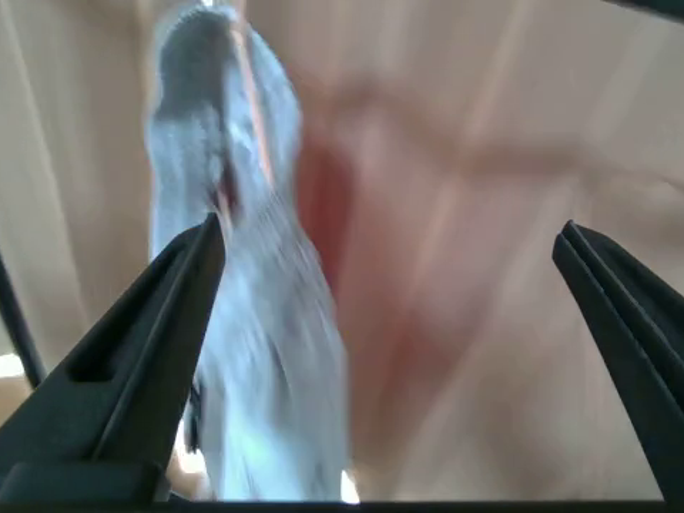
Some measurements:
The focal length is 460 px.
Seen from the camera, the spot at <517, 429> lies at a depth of 25.0 inches.
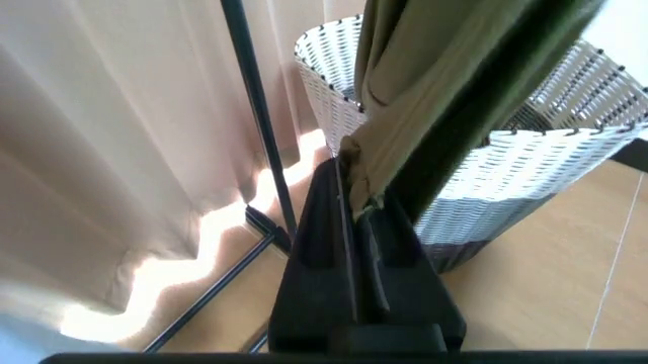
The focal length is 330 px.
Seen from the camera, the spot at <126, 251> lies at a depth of 24.1 inches.
